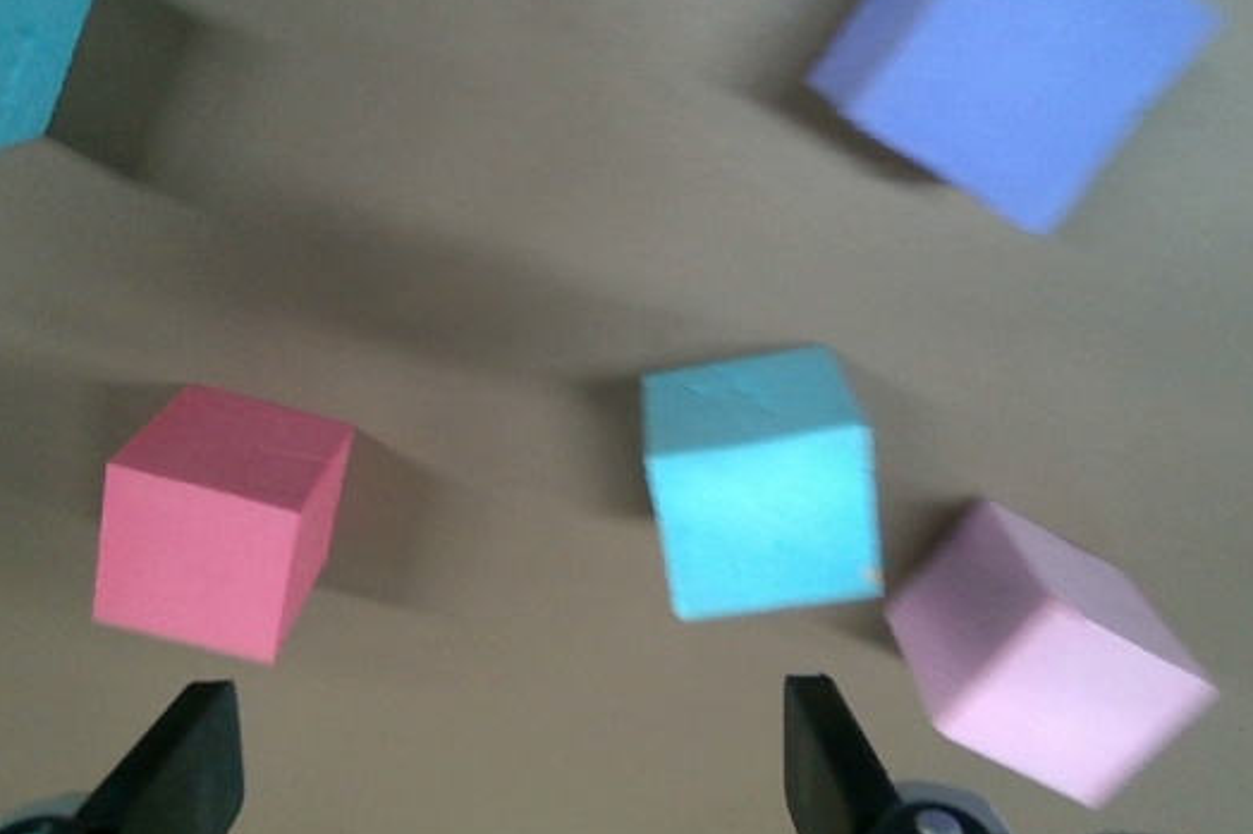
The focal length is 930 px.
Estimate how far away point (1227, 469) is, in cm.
31.7
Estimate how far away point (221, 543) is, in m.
0.277
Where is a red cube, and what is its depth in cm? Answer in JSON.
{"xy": [218, 519], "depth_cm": 27.3}
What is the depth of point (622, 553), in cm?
34.1
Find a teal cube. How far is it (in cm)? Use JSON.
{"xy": [761, 483], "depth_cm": 26.1}
